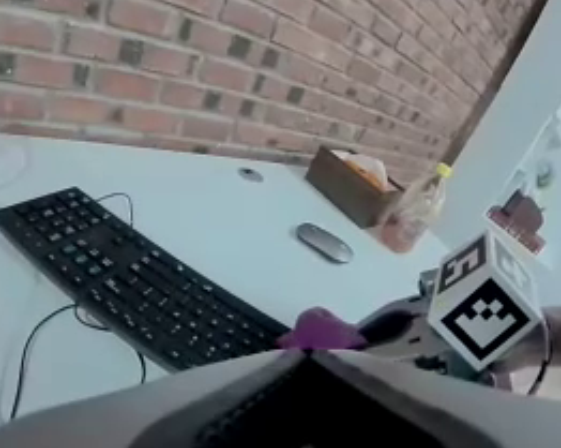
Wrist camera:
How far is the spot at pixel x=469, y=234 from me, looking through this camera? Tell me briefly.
Depth: 129.3 cm.

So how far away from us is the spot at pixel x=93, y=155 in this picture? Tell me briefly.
I'd say 50.2 cm.

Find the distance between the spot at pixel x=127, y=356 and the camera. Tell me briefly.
The spot at pixel x=127, y=356 sits about 28.0 cm away.

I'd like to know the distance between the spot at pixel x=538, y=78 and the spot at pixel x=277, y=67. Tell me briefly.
roughly 113.0 cm

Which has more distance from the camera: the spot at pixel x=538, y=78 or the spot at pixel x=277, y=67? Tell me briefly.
My answer is the spot at pixel x=538, y=78.

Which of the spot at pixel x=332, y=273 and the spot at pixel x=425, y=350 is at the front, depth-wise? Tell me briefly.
The spot at pixel x=425, y=350 is closest.

